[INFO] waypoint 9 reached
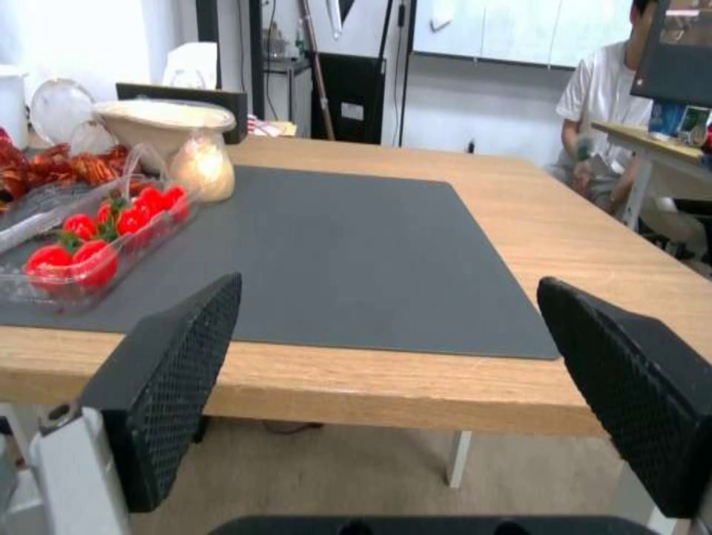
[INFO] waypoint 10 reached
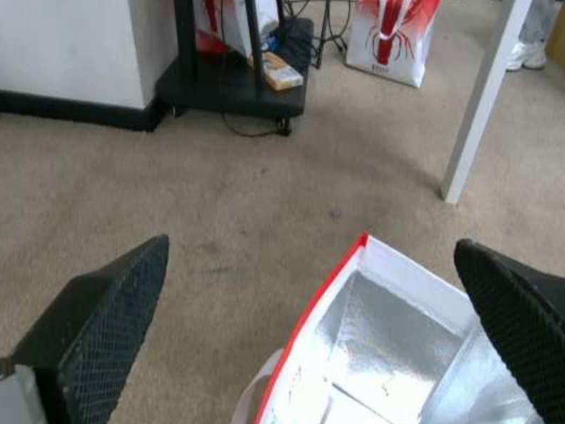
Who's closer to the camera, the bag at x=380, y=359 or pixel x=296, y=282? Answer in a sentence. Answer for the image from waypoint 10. The bag at x=380, y=359 is in front.
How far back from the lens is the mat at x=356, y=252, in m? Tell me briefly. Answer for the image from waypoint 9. 0.379 m or so.
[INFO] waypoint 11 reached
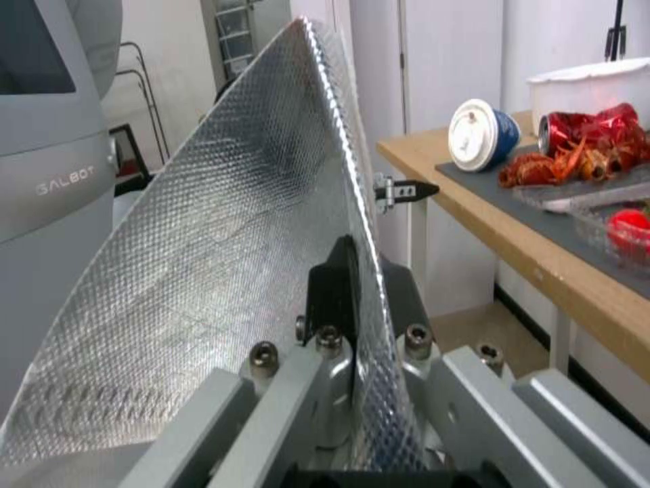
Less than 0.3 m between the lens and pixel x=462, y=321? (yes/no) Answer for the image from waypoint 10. Yes
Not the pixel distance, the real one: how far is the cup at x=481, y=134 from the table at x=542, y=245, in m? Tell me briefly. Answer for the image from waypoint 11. Somewhere around 0.230 m.
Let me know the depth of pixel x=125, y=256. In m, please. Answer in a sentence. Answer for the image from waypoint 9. The depth is 0.305 m.
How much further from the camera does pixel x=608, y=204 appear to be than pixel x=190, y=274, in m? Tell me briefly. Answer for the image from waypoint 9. Roughly 1.323 m.
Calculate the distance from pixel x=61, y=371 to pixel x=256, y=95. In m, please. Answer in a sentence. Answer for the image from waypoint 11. They're about 0.132 m apart.
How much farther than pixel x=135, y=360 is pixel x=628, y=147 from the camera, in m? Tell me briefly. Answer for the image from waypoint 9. 1.126 m more distance.
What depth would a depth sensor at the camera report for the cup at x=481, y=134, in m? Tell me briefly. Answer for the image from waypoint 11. Close to 0.510 m.
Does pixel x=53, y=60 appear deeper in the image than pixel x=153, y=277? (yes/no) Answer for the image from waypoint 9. Yes
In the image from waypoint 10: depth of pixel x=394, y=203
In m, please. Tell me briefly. Estimated at 0.828 m.
